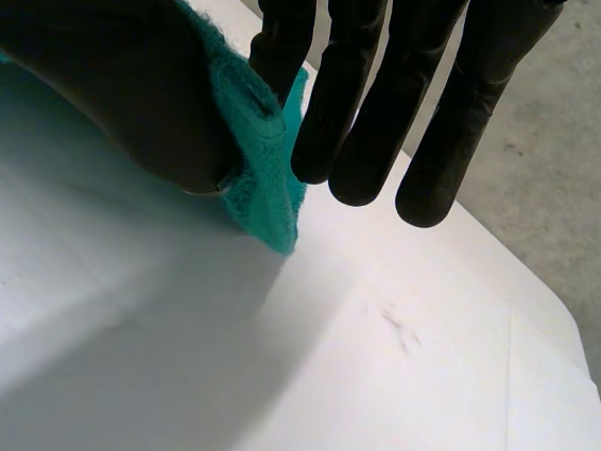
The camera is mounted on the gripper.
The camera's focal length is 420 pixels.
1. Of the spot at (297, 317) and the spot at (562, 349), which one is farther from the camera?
the spot at (562, 349)
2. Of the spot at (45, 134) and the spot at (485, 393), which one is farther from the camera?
the spot at (485, 393)
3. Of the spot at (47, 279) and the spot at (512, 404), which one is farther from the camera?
the spot at (512, 404)
